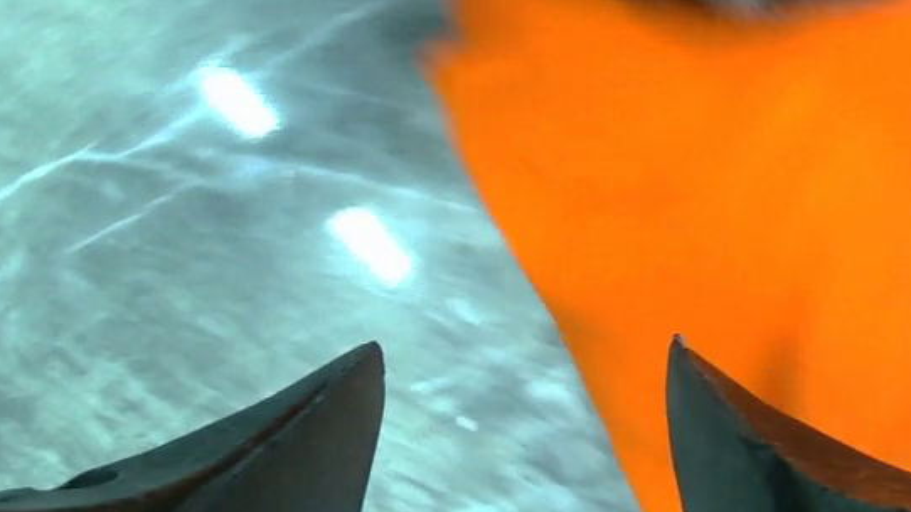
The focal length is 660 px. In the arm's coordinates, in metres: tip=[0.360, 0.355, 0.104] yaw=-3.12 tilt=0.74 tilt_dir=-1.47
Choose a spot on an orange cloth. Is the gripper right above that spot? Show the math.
Orange cloth: at (822, 194)
Where the gripper would land: (548, 304)
Gap right in the picture: about 0.086 m
Gap up in the picture: about 0.036 m
Picture right, in the arm's axes = (cos(yaw), sin(yaw)) = (cos(-3.12), sin(-3.12)) = (-1.000, -0.022)
Picture up, in the arm's axes = (-sin(yaw), cos(yaw)) = (0.022, -1.000)
Move = gap right * picture right + gap up * picture up = 0.086 * (-1.000, -0.022) + 0.036 * (0.022, -1.000) = (-0.085, -0.038) m
Target = tip + move = (0.360, 0.355) + (-0.085, -0.038) = (0.275, 0.317) m
Distance to move = sqrt((-0.085)^2 + (-0.038)^2) = 0.093 m
Lined up (within 0.02 m)? 0.093 >= 0.02, so no
